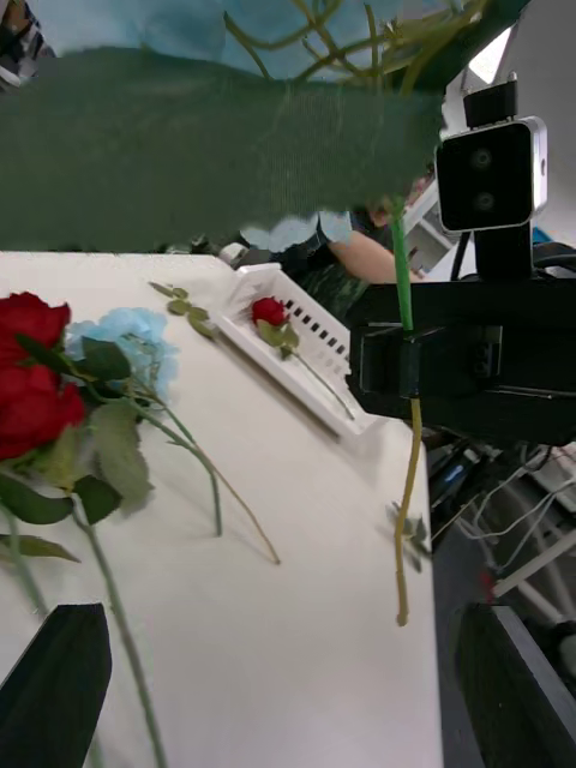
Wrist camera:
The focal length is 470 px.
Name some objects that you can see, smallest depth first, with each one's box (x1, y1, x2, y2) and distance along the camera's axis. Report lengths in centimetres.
- green leaf sprig: [0, 473, 72, 524], 28.0 cm
- green leaf sprig: [0, 534, 80, 563], 31.8 cm
- green leaf sprig: [31, 425, 85, 493], 32.9 cm
- red artificial rose: [0, 365, 84, 460], 33.9 cm
- green leaf sprig: [91, 398, 152, 508], 40.5 cm
- green leaf sprig: [16, 334, 131, 383], 40.6 cm
- red artificial rose: [0, 293, 71, 368], 40.8 cm
- green leaf sprig: [388, 503, 432, 572], 71.8 cm
- green leaf sprig: [149, 282, 216, 340], 81.1 cm
- red artificial rose: [252, 298, 288, 326], 94.1 cm
- white plastic basket: [212, 264, 383, 437], 103.1 cm

